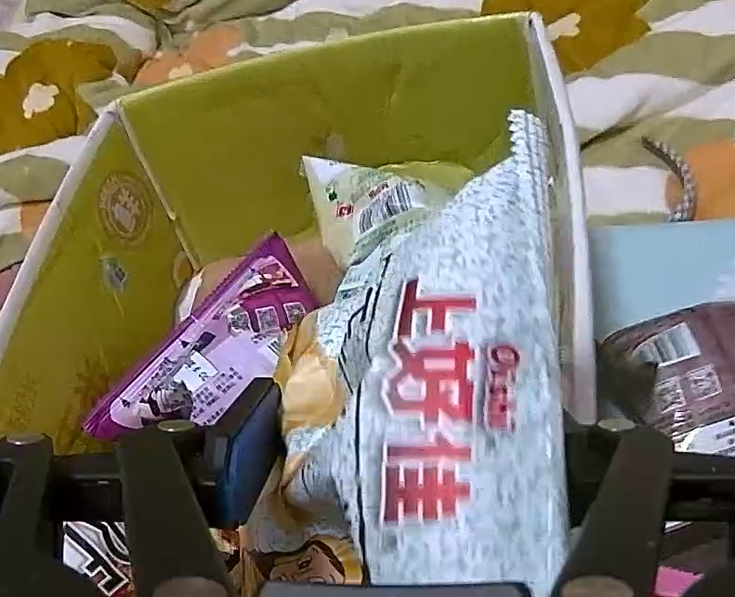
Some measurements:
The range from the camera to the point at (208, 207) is 41.7 cm.
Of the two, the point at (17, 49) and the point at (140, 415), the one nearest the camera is the point at (140, 415).
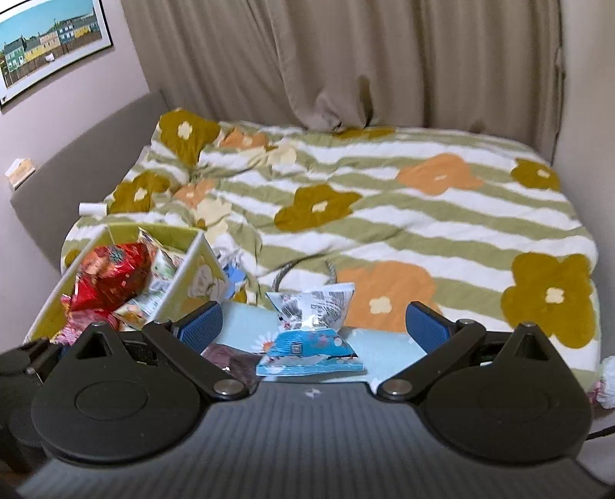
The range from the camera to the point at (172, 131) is 112.5 cm.
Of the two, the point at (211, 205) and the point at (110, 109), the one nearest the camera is the point at (211, 205).
